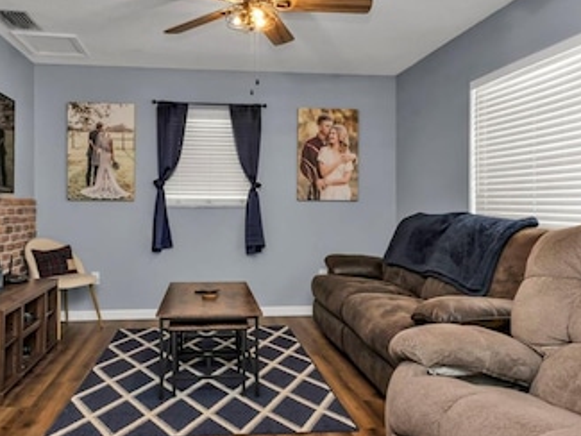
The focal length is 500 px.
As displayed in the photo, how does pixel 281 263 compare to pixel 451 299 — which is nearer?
pixel 451 299

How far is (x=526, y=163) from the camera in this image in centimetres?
348

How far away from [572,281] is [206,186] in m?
3.59

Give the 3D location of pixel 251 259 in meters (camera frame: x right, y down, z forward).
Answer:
(-0.43, 0.43, 5.21)

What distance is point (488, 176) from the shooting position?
3918 mm

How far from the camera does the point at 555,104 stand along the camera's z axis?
10.4ft

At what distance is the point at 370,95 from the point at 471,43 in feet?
4.92

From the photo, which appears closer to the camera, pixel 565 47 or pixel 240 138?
pixel 565 47

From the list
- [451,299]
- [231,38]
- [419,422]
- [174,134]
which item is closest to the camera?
[419,422]

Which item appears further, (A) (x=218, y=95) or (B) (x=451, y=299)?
(A) (x=218, y=95)

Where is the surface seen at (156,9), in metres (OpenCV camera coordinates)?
(-0.96, -1.48, 3.44)

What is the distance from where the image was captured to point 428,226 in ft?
13.4

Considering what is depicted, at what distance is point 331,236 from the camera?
5.40m

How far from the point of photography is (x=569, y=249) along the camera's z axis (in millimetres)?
2275

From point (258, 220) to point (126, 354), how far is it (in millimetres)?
1929

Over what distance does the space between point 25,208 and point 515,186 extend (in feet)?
13.5

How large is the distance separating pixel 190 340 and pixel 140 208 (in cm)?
154

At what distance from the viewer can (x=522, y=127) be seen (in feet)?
11.5

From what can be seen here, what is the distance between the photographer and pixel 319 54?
458cm

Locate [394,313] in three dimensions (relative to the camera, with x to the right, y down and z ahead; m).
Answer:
(0.62, 0.58, 3.13)

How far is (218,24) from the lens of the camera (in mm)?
3783

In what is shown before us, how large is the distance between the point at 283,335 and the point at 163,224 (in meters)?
1.62

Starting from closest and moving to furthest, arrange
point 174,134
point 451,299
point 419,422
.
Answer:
point 419,422, point 451,299, point 174,134
